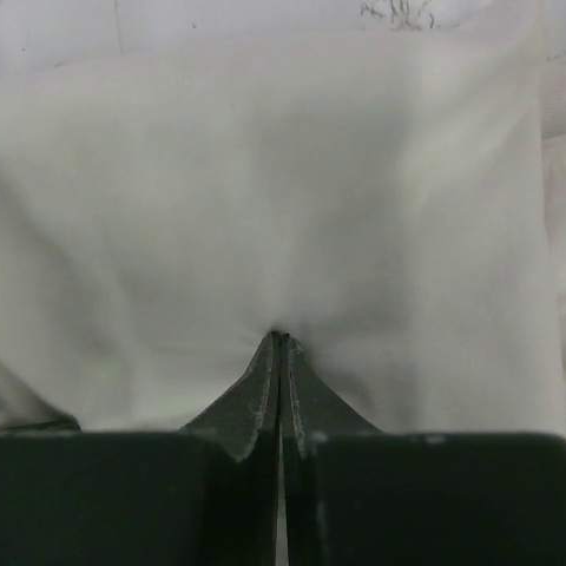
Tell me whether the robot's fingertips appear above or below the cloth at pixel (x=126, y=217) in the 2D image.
Below

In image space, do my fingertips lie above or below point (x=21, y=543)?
Above

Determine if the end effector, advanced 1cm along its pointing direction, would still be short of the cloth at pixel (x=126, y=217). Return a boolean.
True

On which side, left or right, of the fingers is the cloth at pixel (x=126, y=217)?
Left

